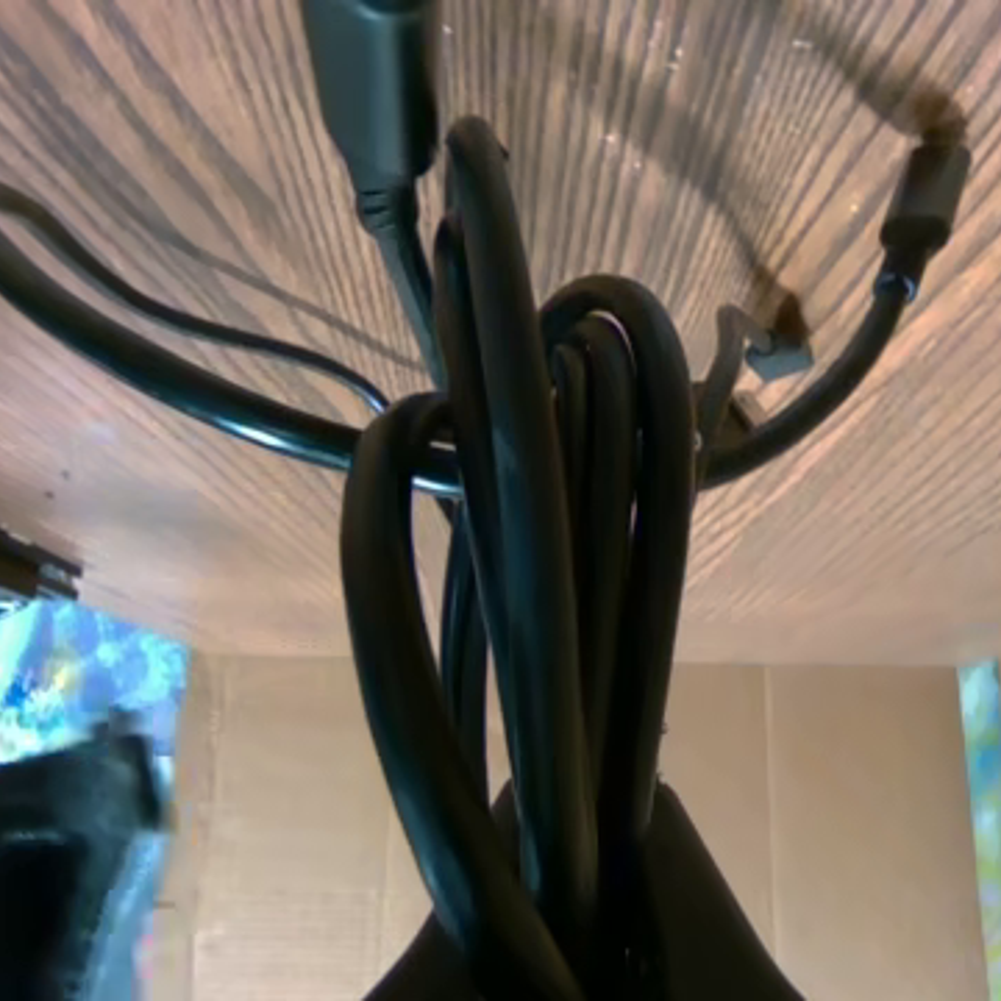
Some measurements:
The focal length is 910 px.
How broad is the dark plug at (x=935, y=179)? 13 millimeters
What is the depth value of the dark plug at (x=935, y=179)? 169 millimeters
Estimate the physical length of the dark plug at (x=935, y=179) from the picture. 27 millimeters
